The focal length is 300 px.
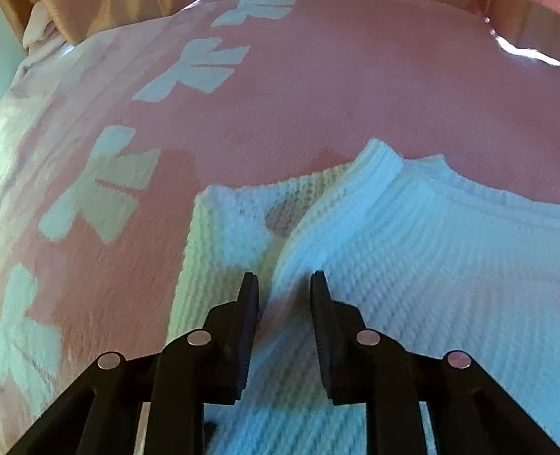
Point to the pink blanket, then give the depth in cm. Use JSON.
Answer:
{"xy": [334, 94], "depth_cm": 21.1}

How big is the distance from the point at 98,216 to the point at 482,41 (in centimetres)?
40.7

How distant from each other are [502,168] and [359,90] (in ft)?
0.40

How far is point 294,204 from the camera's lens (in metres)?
0.16

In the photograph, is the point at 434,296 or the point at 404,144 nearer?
the point at 434,296

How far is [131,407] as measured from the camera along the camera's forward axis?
0.06 meters

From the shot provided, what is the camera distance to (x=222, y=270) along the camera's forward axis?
13.6 centimetres

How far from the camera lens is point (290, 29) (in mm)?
260

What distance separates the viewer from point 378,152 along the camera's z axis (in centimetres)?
15.6

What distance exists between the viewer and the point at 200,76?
24.0cm

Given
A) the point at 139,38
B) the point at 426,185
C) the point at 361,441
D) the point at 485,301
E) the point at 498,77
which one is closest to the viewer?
the point at 361,441

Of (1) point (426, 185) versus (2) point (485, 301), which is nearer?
(2) point (485, 301)

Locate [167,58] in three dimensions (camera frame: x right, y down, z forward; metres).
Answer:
(-0.119, -0.174, 0.263)

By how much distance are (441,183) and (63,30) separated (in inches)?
20.66

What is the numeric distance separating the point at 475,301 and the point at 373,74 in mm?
187

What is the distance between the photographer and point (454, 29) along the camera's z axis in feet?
0.79

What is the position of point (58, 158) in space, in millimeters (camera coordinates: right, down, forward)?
(-203, -59, 217)

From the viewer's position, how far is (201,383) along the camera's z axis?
68mm
